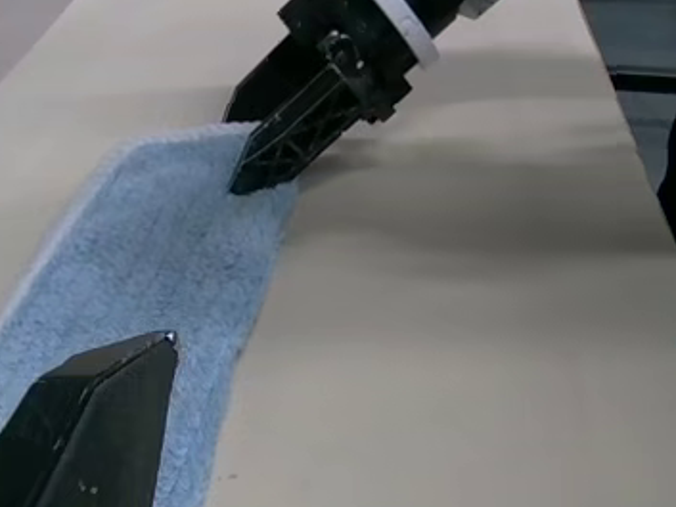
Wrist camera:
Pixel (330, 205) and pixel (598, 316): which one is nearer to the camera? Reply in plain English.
In this photo, of pixel (330, 205) and pixel (598, 316), the one closer to the camera is pixel (598, 316).
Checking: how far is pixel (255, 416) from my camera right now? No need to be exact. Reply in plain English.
The distance from the camera to pixel (255, 416) comes out to 26 cm.
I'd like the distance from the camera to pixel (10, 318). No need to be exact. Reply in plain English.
Pixel (10, 318) sits 31 cm from the camera.
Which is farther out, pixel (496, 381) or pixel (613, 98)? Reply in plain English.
Of pixel (496, 381) and pixel (613, 98), the more distant from the viewpoint is pixel (613, 98).
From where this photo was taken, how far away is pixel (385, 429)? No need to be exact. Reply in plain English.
Looking through the camera, pixel (385, 429) is about 25 cm away.
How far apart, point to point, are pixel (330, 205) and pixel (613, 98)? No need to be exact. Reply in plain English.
In the real scene, pixel (330, 205) and pixel (613, 98) are separated by 18 cm, point to point.
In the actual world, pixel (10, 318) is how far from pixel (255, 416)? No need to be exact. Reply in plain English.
The real-world distance between pixel (10, 318) and pixel (255, 416) is approximately 12 cm.
